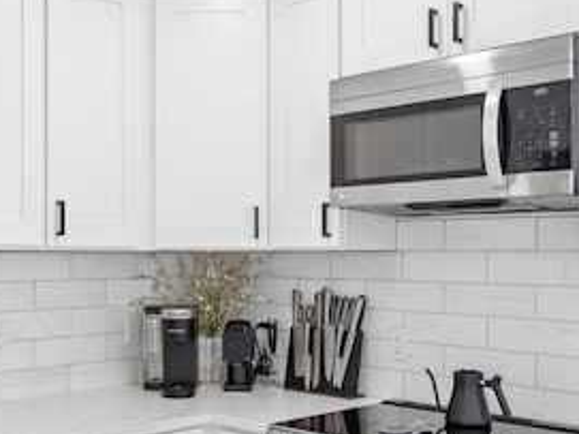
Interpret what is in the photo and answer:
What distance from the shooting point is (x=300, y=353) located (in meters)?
3.15

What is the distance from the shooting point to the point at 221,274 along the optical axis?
331 cm

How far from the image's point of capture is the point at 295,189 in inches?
116

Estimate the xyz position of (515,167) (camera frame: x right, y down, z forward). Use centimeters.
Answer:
(59, -13, 236)

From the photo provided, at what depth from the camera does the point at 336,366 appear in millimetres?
3063

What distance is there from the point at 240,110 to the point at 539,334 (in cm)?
123

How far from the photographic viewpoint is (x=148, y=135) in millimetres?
3049

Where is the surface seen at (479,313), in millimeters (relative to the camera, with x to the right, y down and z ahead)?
(602, 312, 2829)

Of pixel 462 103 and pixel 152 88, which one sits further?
pixel 152 88

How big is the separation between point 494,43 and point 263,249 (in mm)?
1012

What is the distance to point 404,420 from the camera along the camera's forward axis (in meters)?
2.65

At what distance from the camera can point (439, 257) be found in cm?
294

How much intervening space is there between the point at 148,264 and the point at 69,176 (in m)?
0.72

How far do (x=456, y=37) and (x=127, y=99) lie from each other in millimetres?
1114

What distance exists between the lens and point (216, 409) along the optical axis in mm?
2779

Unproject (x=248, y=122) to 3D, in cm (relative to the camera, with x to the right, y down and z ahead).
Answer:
(-15, -33, 304)

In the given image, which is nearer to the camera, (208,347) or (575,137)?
(575,137)

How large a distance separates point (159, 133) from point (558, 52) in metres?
1.36

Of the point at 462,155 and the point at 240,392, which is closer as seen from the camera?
the point at 462,155

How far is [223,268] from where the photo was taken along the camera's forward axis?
3.33 metres

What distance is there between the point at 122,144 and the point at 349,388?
1163mm
